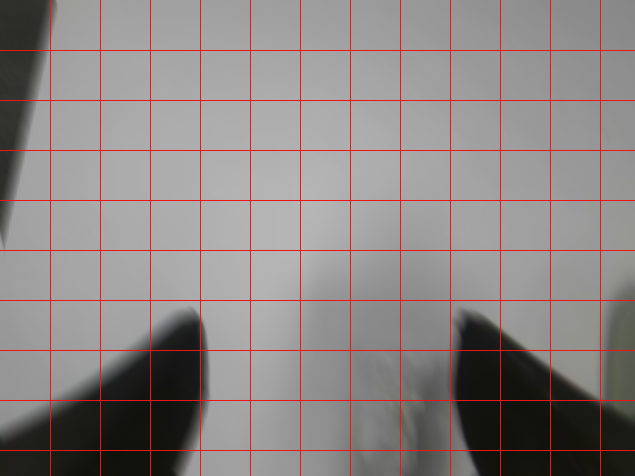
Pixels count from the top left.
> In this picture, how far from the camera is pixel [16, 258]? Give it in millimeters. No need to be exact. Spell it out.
Four hundred one millimetres.
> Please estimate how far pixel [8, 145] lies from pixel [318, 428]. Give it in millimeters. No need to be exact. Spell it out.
One thousand seventy-four millimetres.
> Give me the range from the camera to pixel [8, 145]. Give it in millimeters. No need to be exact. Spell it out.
One thousand one hundred twelve millimetres.
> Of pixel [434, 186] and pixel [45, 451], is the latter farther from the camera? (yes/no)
No.
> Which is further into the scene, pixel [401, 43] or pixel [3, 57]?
Pixel [3, 57].
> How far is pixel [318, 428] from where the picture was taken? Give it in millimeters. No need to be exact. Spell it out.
Three hundred seventy-six millimetres.
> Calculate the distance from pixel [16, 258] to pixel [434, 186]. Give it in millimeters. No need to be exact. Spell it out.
Three hundred forty-four millimetres.
